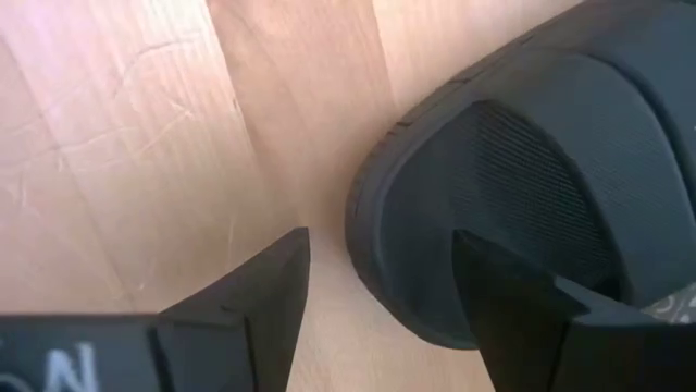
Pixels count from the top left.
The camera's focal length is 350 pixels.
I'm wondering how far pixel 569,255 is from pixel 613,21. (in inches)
Approximately 2.6 in.
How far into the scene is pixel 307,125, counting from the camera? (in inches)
Approximately 4.4 in.
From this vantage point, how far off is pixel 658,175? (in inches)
Approximately 3.6 in.
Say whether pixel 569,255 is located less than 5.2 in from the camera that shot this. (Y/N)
Y.
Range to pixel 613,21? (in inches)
Approximately 3.9 in.
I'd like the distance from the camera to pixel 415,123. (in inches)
Approximately 4.1 in.
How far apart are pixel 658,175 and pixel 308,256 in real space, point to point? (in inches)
Approximately 3.8 in.
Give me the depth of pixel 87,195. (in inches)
Approximately 3.8 in.
